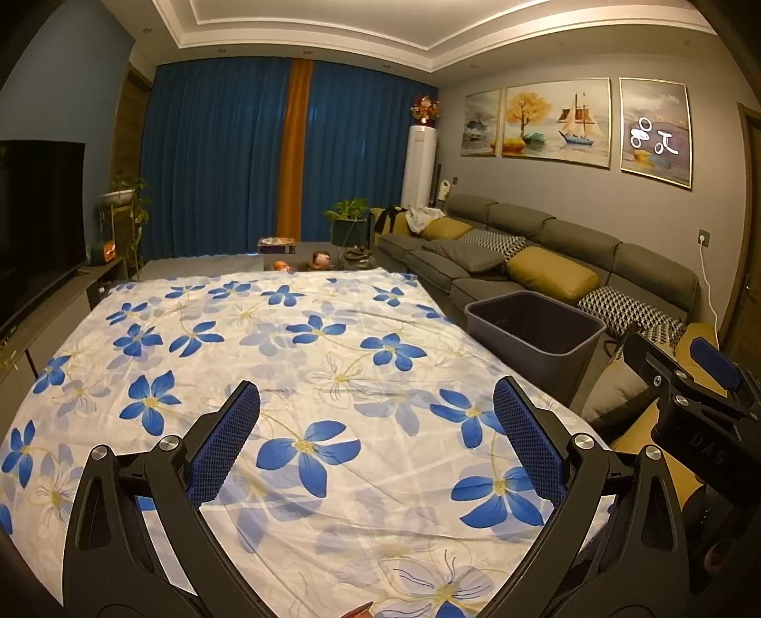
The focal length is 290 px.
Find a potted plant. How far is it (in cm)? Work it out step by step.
Position in the image: (347, 217)
Endpoints: (331, 228), (367, 220)
Apparent size = √((367 − 331)² + (228 − 220)²) = 37 px
Real size ≈ 19.9 cm
Distance from the camera = focal length × real size ÷ apparent size = 290 × 19.9 ÷ 37 = 156.0 cm
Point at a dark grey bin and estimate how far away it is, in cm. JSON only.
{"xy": [542, 337], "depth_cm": 58.9}
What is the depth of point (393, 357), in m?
0.43
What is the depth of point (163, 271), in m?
2.39
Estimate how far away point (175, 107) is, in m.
2.10
